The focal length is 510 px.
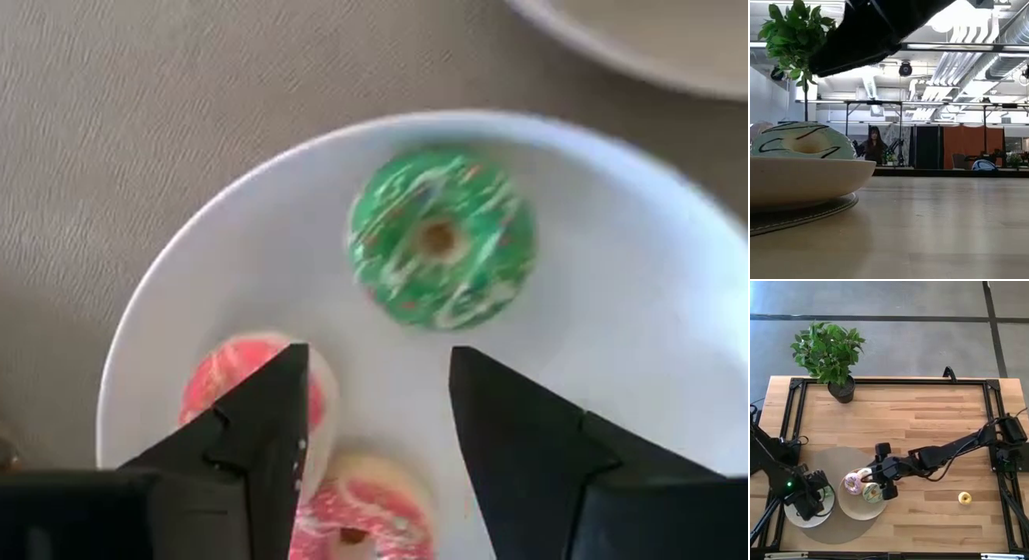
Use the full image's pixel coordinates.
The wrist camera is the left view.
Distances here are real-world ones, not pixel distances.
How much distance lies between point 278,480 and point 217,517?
27 mm

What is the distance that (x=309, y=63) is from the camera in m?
0.140

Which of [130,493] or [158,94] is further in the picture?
[158,94]

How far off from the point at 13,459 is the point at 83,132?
0.377 ft

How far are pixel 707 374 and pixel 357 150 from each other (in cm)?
11.9

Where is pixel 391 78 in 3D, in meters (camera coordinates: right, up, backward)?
(0.005, 0.056, -0.141)

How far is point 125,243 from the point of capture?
0.150 m

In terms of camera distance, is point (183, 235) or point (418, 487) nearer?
point (183, 235)

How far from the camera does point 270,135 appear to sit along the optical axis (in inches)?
5.67

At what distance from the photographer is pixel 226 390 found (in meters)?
0.136

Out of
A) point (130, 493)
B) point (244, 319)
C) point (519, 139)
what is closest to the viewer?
point (130, 493)

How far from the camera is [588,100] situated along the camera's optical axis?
142mm

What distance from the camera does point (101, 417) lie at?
14.0 cm

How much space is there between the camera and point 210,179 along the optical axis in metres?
0.146

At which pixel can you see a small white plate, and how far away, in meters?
(652, 311), 0.149 meters

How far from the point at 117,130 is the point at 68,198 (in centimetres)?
2.6

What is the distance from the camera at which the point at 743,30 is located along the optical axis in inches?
4.93

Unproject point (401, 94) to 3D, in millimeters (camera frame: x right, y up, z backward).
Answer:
(7, 52, -142)
